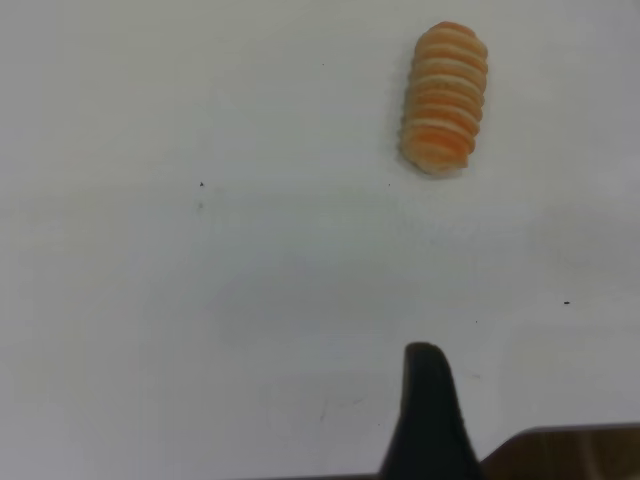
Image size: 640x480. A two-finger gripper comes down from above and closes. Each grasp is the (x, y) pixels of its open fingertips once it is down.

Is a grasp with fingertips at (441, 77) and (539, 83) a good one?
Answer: No

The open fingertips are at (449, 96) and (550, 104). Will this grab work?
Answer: No

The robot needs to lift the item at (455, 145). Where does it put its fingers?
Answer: [[395, 96], [494, 107]]

